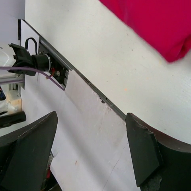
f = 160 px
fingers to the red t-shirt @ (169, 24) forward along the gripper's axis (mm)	146
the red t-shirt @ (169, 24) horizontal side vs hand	right
